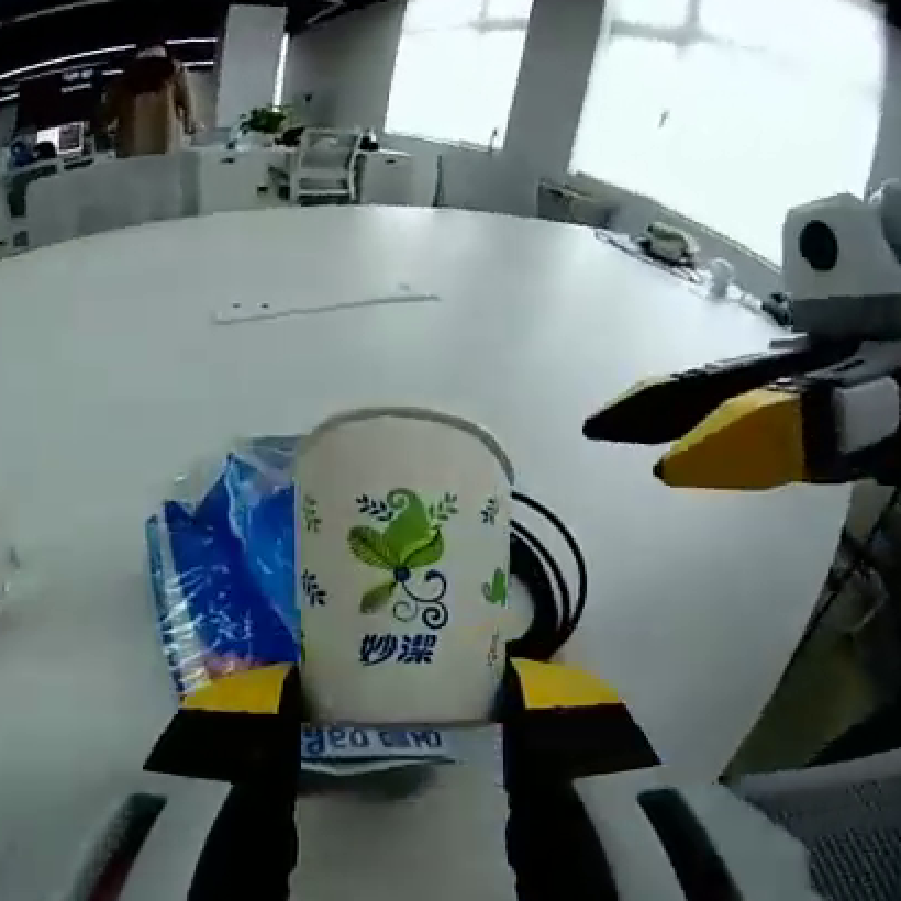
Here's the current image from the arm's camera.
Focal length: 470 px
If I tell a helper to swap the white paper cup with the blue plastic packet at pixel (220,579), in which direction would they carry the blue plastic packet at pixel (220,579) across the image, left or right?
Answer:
right
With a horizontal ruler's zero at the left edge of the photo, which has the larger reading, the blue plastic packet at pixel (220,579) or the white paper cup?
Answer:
the white paper cup
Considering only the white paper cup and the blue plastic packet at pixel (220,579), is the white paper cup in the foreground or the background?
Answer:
the foreground
